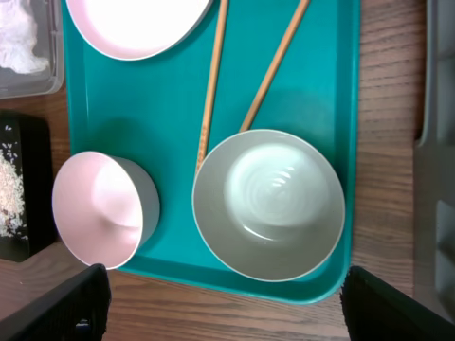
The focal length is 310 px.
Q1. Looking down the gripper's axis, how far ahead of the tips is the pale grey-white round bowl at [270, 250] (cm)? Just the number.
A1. 14.6

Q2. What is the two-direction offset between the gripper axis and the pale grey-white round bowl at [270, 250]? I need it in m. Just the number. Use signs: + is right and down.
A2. 0.039, 0.107

